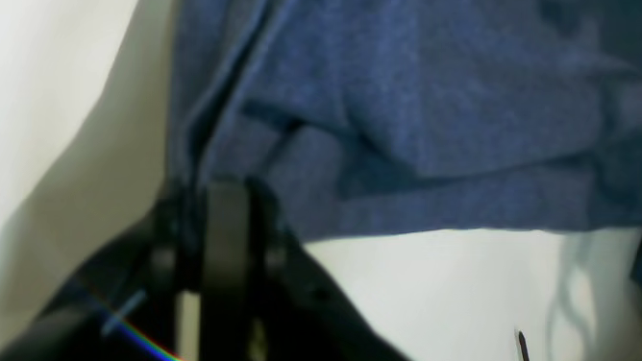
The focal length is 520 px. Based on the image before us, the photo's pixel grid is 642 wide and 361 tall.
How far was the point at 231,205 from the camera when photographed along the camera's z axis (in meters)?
0.100

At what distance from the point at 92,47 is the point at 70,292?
106mm

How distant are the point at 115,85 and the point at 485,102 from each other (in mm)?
152

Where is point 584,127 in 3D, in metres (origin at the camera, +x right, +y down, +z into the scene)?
(0.118, -0.023, 0.272)

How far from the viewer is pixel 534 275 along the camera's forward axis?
0.304 meters

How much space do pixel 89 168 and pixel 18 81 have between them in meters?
0.033

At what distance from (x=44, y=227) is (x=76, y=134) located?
31 millimetres

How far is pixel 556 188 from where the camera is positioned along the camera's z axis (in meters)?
0.279

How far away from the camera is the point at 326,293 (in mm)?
86

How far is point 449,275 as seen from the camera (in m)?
0.260

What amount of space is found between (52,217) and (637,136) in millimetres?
281

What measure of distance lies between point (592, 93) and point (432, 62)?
0.096m

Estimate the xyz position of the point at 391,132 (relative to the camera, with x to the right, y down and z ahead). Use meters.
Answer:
(0.023, -0.016, 0.194)

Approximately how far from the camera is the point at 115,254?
0.088 m

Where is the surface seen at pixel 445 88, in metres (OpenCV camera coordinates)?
(0.047, -0.035, 0.227)

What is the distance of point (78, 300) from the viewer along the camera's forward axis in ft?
0.249

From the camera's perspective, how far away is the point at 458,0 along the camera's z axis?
23.7 centimetres

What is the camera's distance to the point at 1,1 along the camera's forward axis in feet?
0.467
